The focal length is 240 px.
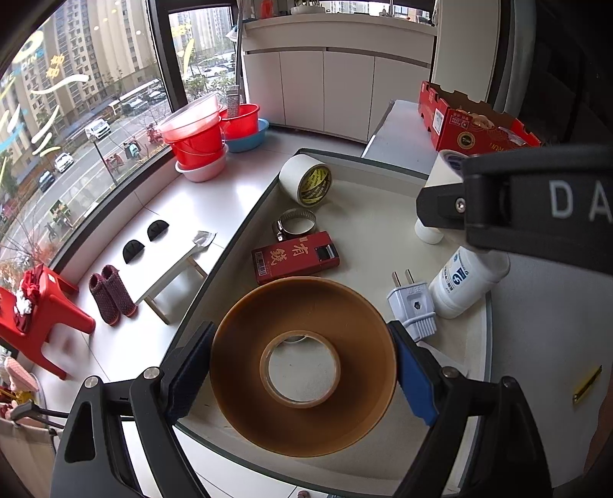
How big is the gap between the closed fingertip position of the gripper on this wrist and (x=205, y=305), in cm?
7.2

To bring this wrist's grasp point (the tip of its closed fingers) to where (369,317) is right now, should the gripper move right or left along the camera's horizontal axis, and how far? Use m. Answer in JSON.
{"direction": "right", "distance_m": 0.030}

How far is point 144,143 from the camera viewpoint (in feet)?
3.44

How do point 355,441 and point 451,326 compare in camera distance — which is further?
point 451,326

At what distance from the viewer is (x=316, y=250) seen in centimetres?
19.2

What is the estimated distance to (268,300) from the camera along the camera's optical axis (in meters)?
0.11

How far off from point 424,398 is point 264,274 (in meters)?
0.14

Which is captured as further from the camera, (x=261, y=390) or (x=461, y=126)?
(x=461, y=126)

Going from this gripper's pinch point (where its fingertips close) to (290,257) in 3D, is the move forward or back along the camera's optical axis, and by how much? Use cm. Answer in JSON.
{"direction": "forward", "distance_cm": 5.9}

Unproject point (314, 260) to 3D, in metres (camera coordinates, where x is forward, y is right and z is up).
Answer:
(0.187, 0.011, 0.001)

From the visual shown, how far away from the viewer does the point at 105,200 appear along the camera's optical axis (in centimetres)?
93.3

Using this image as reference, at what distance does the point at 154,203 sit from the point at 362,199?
4.258ft

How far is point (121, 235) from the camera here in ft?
3.35

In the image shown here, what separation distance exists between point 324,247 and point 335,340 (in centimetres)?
10.6

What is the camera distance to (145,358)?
65.3 centimetres

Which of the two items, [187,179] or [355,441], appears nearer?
[355,441]

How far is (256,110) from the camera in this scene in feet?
3.93

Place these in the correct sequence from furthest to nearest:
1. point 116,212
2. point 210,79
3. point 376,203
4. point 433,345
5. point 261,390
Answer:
1. point 210,79
2. point 116,212
3. point 376,203
4. point 433,345
5. point 261,390

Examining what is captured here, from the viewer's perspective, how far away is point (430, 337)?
6.12 inches

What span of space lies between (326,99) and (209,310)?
1396 millimetres

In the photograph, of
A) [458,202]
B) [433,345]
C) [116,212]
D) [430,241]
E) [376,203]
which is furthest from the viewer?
[116,212]

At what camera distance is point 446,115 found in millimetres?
269

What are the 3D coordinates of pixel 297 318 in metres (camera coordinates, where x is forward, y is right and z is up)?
(0.105, -0.001, -0.026)

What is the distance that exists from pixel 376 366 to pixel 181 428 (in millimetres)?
116

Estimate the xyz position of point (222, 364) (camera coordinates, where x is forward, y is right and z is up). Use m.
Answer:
(0.095, -0.035, -0.046)

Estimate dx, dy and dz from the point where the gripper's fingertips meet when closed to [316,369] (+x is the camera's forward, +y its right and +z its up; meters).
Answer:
(0.019, 0.011, -0.038)

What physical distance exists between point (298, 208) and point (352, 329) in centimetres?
15.5
